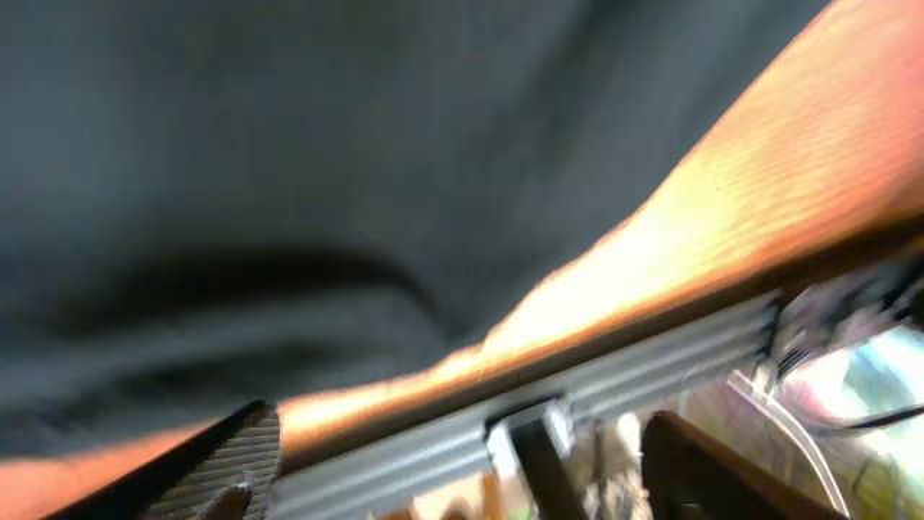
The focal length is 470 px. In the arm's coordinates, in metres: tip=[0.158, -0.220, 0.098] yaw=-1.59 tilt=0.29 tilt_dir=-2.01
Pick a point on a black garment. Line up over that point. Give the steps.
Black garment: pixel (309, 174)
Where the gripper would land: (387, 198)
Gap right in the image ~ -0.027 m
Gap up in the image ~ 0.013 m
Image right, in the arm's axes = (cos(yaw), sin(yaw)) = (cos(-1.59), sin(-1.59)) = (-0.019, -1.000)
Image up, in the arm's axes = (-sin(yaw), cos(yaw)) = (1.000, -0.019)
Move = gap right * image right + gap up * image up = -0.027 * (-0.019, -1.000) + 0.013 * (1.000, -0.019) = (0.014, 0.027) m
Goal = tip + move = (0.158, -0.220) + (0.014, 0.027) = (0.172, -0.193) m
Distance to move = sqrt(0.014**2 + 0.027**2) = 0.030 m
Lined up before the move (within 0.02 m)? 0.030 >= 0.02, so no
